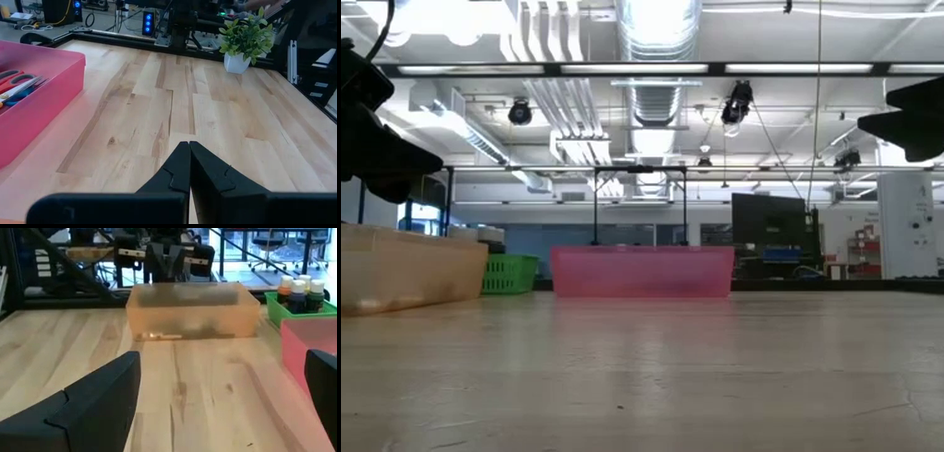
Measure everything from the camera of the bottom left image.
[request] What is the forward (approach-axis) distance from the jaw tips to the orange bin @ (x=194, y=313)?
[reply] 42.5 cm
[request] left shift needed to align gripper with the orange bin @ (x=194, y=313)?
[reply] yes
